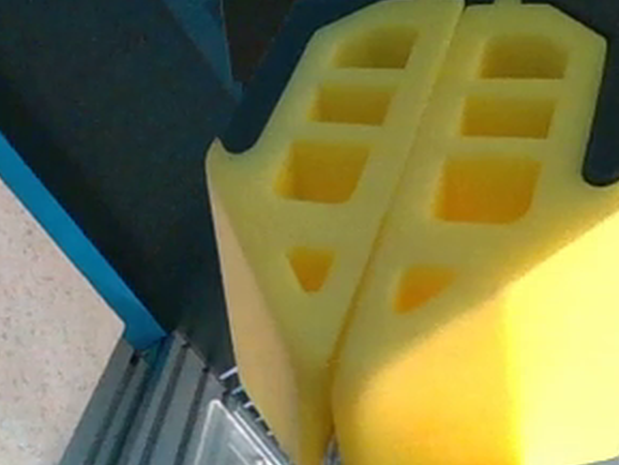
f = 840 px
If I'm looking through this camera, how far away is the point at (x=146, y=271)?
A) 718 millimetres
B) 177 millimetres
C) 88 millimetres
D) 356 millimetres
A
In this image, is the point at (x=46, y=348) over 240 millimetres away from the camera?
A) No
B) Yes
B
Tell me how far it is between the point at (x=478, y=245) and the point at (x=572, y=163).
14 millimetres
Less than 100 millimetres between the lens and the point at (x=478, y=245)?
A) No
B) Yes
B
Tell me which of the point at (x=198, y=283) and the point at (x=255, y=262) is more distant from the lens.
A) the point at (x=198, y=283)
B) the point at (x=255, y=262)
A
